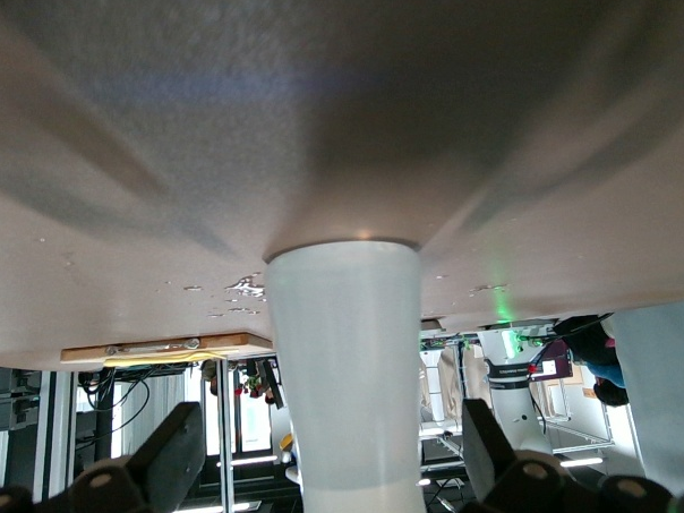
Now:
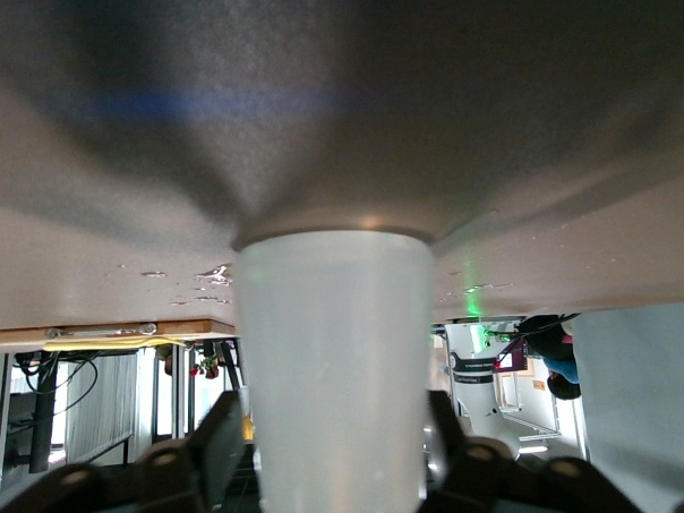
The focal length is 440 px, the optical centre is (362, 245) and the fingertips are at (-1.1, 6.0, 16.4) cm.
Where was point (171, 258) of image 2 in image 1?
[206, 272]
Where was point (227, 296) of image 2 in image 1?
[255, 307]
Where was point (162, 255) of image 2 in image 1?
[198, 269]
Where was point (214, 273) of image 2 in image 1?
[241, 285]
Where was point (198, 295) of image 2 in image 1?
[231, 306]
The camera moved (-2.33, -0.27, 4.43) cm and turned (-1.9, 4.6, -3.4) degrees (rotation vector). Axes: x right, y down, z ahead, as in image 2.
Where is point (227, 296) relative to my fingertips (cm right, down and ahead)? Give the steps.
Same point in image 1: (255, 307)
Lens distortion: small
With the camera's turn undone = (255, 307) rotated by (1.9, -4.6, 3.4) degrees = (214, 286)
Disparity in x = 214 − 227 = -13 px
Pixels from centre = 214 − 362 = -148 px
Depth = (focal length × move right − pixels from centre × move ahead) ÷ disparity = (440 × (-2.33) − (-148) × 4.43) ÷ (-13) = (-1025.2 − (-655.64)) ÷ (-13) = -369.56 ÷ (-13) = 28.4 cm
Right of the camera = (x − centre x) × depth ÷ focal length = (227 − 362) × 28.4 ÷ 440 = -8.7 cm
Down from the camera = (y − centre y) × depth ÷ focal length = (296 − 245) × 28.4 ÷ 440 = 3.3 cm
From the fingertips = (right, down, depth) − fingertips = (-8.7, 3.3, 28.4) − (-1.1, 6.0, 16.4) = (-7.6, -2.7, 12.0) cm
Between the fingers? no
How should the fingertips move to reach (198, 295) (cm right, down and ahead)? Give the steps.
Same point in image 1: (231, 306)
Lens distortion: small
With the camera's turn undone = (231, 306) rotated by (1.9, -4.6, 3.4) degrees = (189, 284)
Disparity in y = 284 − 295 = -11 px
Pixels from centre = 284 − 245 = 39 px
Depth = (focal length × move down − pixels from centre × move ahead) ÷ disparity = (440 × (-0.27) − 39 × 4.43) ÷ (-11) = (-118.8 − 172.77) ÷ (-11) = -291.57 ÷ (-11) = 26.5 cm
Right of the camera = (x − centre x) × depth ÷ focal length = (198 − 362) × 26.5 ÷ 440 = -9.9 cm
Down from the camera = (y − centre y) × depth ÷ focal length = (295 − 245) × 26.5 ÷ 440 = 3.0 cm
From the fingertips = (right, down, depth) − fingertips = (-9.9, 3.0, 26.5) − (-1.1, 6.0, 16.4) = (-8.8, -3.0, 10.1) cm
Between the fingers? no
